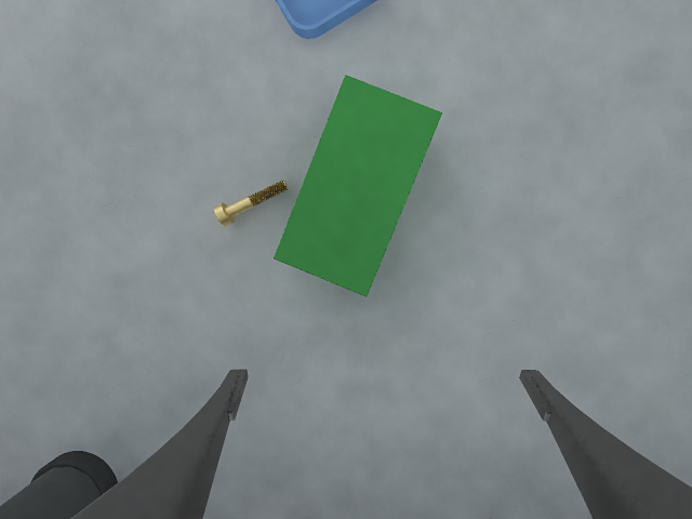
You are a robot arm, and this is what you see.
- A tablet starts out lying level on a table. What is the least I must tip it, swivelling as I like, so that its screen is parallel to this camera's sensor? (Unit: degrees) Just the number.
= 4
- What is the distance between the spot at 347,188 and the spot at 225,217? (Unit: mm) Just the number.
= 134
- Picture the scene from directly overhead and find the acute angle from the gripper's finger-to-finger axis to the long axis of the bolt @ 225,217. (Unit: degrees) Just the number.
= 25
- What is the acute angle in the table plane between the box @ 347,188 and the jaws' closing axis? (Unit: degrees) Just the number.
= 68
